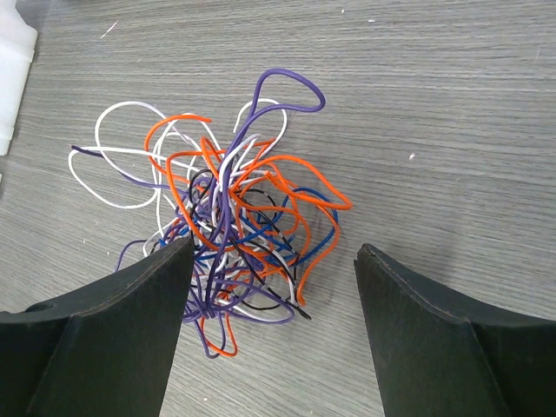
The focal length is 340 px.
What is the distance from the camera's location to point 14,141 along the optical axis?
0.376 metres

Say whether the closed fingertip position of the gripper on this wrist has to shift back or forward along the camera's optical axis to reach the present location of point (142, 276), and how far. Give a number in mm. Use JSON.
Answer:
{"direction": "back", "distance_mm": 50}

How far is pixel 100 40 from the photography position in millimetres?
327

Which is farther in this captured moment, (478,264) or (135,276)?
(478,264)

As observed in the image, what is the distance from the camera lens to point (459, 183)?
0.175m

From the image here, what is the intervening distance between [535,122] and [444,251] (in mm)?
76

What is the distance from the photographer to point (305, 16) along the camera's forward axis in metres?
0.228

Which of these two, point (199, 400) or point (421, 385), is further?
point (199, 400)

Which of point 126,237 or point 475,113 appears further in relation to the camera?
point 126,237

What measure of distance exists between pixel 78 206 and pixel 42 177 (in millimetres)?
72

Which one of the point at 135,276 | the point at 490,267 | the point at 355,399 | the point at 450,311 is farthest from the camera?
the point at 355,399

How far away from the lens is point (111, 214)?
0.290m

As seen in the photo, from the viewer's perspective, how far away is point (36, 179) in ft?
1.139

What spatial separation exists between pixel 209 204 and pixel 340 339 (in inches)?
4.15

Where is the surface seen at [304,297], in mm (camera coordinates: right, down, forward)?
(15, 54, 205)

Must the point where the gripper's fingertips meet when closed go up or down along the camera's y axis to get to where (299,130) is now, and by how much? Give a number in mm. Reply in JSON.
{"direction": "up", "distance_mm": 68}

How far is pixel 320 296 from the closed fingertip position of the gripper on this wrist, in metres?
0.068

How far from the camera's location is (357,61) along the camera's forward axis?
0.208m

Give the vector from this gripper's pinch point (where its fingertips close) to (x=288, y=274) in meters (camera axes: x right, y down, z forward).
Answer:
(0.008, 0.019, 0.042)

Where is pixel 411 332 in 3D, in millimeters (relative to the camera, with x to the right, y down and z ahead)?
(35, 32, 88)

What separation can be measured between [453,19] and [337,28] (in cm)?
6.7

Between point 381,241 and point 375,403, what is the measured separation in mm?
86

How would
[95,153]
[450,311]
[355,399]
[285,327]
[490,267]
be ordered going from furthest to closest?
[95,153] > [285,327] > [355,399] > [490,267] > [450,311]

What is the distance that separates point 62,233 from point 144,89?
6.13 inches

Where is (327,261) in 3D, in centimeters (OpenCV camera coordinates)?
(2.8, 3.1, 20.2)

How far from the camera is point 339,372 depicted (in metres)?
0.191

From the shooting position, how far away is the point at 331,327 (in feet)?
0.643
